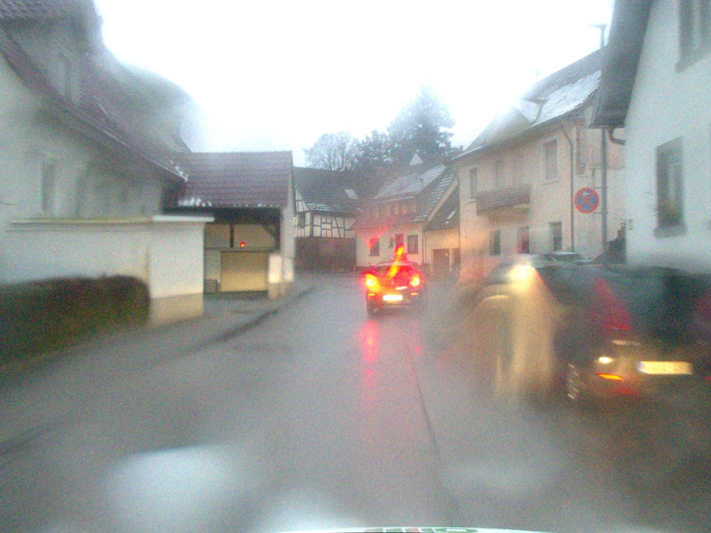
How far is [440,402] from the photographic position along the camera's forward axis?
26.3 feet

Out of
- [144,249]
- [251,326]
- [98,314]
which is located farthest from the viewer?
[251,326]

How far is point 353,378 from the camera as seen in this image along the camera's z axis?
9208 millimetres

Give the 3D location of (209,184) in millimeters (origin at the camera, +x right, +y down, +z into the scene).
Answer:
(-5930, -3185, 29312)

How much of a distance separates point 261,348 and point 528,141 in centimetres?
2323

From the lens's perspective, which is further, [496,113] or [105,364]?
[496,113]

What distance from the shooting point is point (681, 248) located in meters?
12.7

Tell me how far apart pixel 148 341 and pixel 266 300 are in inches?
565

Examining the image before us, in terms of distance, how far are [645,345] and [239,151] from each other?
2518 centimetres

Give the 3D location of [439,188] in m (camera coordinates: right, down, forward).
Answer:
(6.41, -5.65, 54.25)

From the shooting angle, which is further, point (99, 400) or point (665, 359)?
point (99, 400)

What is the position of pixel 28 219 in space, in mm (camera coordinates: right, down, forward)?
(-6955, -950, 15568)

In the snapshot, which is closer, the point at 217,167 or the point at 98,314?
the point at 98,314

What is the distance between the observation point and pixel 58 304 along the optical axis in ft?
37.5

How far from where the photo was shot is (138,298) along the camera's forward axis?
14730mm

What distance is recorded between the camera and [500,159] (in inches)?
1428

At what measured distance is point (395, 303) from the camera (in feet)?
64.6

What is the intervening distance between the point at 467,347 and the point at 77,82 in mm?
13016

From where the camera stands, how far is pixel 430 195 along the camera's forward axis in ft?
180

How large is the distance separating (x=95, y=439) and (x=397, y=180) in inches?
2213

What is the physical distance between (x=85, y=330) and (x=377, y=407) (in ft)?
20.8

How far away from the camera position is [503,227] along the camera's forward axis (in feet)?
116

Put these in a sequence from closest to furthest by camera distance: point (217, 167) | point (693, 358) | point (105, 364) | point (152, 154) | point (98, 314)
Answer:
point (693, 358) < point (105, 364) < point (98, 314) < point (152, 154) < point (217, 167)
